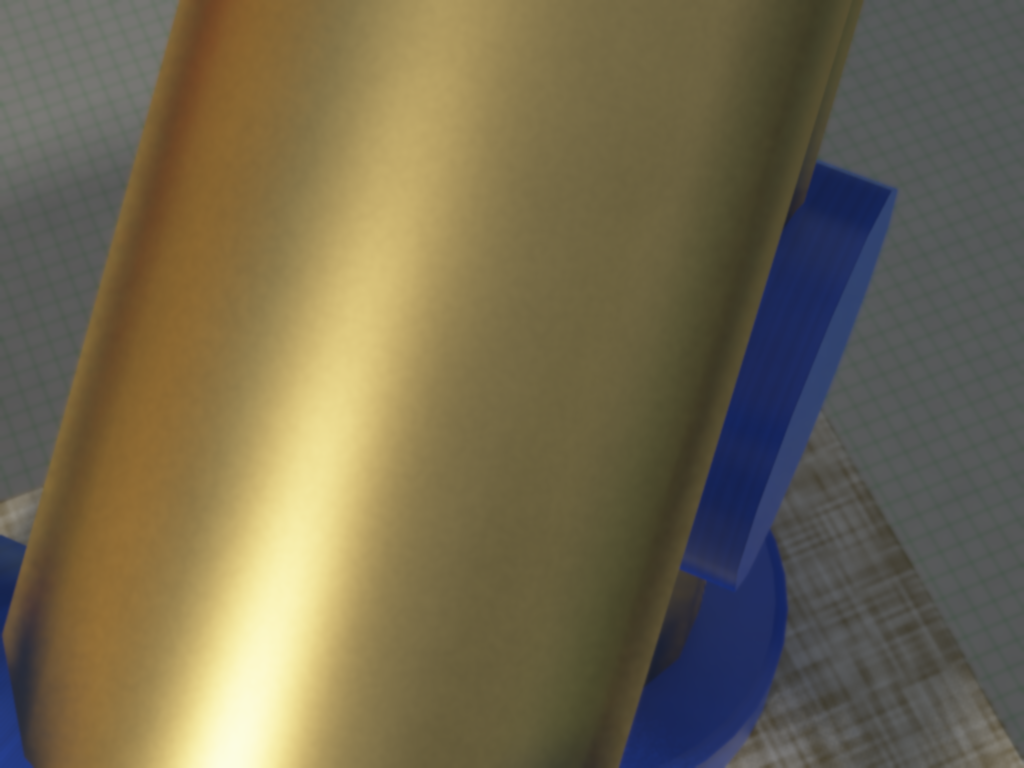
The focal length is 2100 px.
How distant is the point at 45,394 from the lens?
1716 millimetres

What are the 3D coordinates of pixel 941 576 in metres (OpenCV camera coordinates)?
(0.337, 0.151, 1.647)

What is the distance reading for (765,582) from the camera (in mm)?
597

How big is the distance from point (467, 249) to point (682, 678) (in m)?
0.395

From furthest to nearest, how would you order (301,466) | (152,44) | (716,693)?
(152,44), (716,693), (301,466)

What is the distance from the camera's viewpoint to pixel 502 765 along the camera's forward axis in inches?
8.42

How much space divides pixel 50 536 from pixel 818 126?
0.216 m

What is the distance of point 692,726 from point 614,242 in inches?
15.24

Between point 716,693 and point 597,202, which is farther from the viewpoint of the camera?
point 716,693

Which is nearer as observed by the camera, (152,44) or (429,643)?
(429,643)

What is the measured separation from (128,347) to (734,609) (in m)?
0.396

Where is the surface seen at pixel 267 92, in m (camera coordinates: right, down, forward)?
(-0.024, -0.029, 0.208)

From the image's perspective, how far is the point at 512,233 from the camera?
20.3cm

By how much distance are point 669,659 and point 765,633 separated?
0.100 ft

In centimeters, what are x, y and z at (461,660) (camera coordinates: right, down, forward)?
(-0.5, 2.8, 20.9)

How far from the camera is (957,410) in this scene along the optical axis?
1.719 meters

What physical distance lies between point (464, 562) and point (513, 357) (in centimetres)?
2.1

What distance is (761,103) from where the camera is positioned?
21.4cm

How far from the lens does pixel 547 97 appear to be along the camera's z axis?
202 millimetres

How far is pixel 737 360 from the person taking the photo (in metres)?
0.231

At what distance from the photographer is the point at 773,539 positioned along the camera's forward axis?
0.607 metres

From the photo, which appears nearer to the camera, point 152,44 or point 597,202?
point 597,202

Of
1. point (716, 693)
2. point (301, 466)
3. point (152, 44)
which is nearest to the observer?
point (301, 466)
